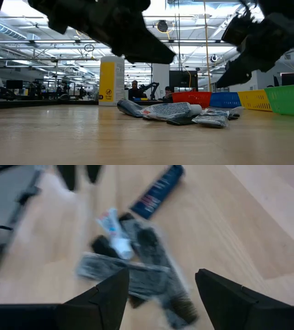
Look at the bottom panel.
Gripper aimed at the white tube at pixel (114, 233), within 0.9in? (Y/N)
N
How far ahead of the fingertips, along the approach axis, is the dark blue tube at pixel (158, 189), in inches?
6.1in.
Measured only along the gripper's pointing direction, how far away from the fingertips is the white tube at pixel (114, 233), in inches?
Approximately 4.1in.
